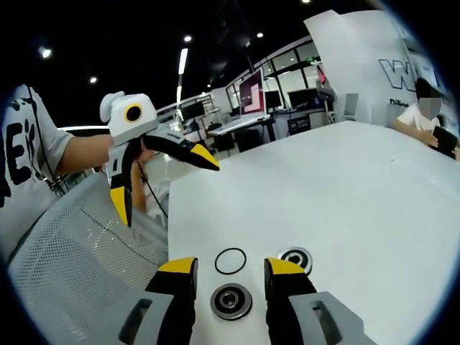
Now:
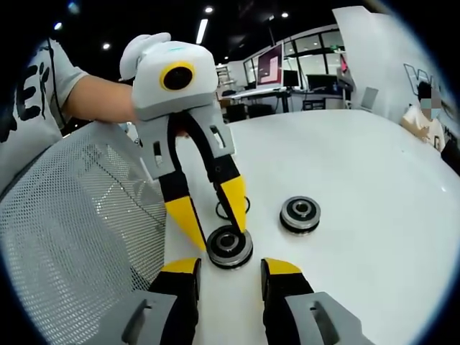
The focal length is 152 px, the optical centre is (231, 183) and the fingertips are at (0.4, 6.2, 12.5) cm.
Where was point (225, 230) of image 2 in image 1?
[225, 289]
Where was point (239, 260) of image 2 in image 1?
[241, 314]
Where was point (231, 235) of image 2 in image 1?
[231, 293]
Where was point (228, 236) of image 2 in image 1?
[229, 295]
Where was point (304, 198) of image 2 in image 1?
[296, 247]
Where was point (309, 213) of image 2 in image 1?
[301, 262]
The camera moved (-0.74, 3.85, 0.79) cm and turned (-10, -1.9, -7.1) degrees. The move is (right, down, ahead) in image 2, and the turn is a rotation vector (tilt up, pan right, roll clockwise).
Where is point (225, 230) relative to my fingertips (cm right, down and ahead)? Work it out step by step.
In image 1: (225, 289)
Lens distortion: too large to triangulate
Depth ≈ 14.0 cm
Right of the camera ≈ -0.6 cm
Down from the camera ≈ 4.5 cm
From the fingertips = (right, down, depth) − fingertips = (-0.6, 4.5, 14.0) − (0.4, 6.2, 12.5) = (-1.0, -1.7, 1.5) cm
Between the fingers? maybe
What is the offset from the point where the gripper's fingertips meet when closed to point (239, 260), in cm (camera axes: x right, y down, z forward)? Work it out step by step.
In image 1: (241, 314)
Lens distortion: too large to triangulate
Depth ≈ 11.5 cm
Right of the camera ≈ 0.7 cm
Down from the camera ≈ 6.4 cm
From the fingertips = (right, down, depth) − fingertips = (0.7, 6.4, 11.5) − (0.4, 6.2, 12.5) = (0.3, 0.2, -1.0) cm
Between the fingers? yes
